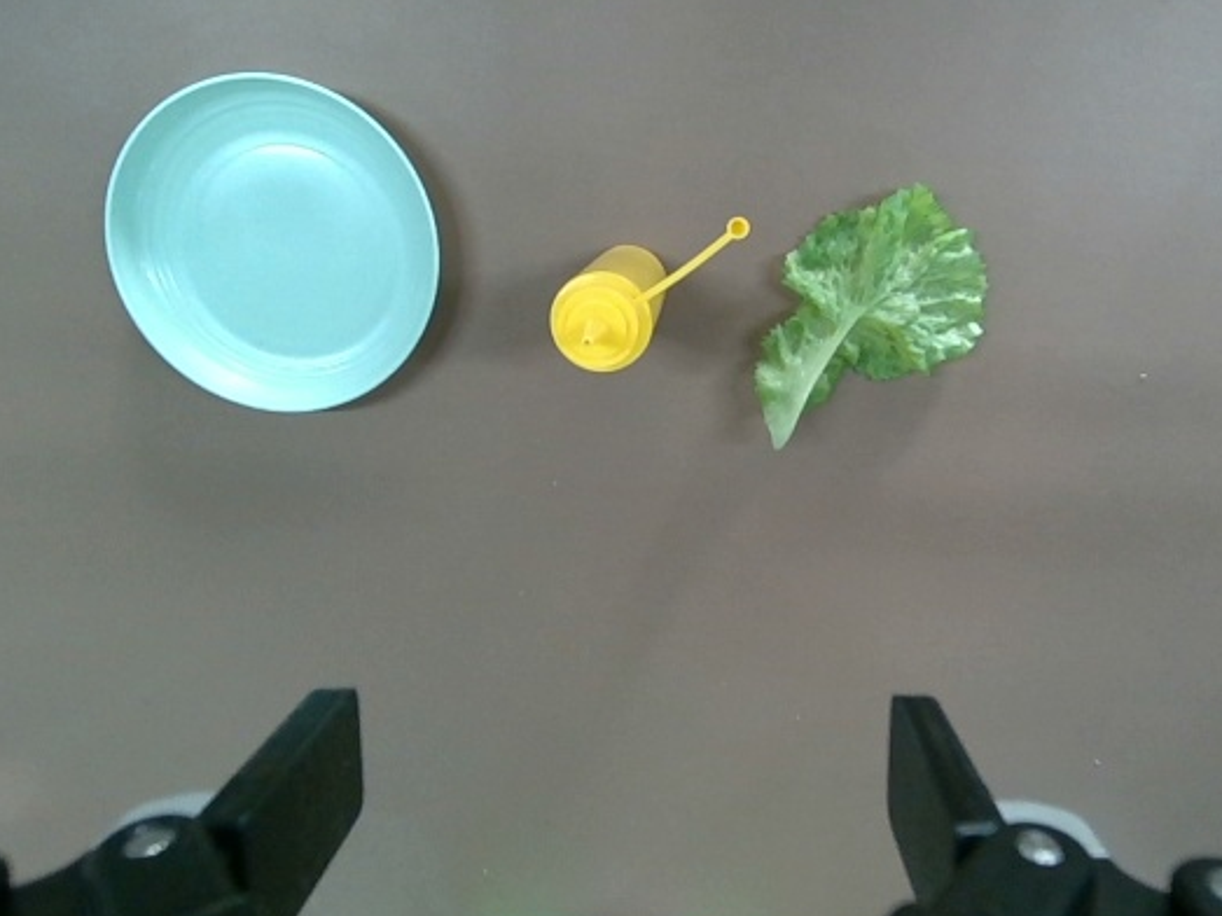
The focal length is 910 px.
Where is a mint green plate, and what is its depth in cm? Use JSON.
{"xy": [269, 218], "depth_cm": 54.7}
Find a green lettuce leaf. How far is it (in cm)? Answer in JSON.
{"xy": [886, 276], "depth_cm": 53.9}
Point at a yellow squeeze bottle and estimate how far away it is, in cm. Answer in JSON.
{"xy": [606, 311], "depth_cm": 41.0}
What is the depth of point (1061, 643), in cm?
61.5
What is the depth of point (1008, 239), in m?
0.549
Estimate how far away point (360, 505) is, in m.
0.598
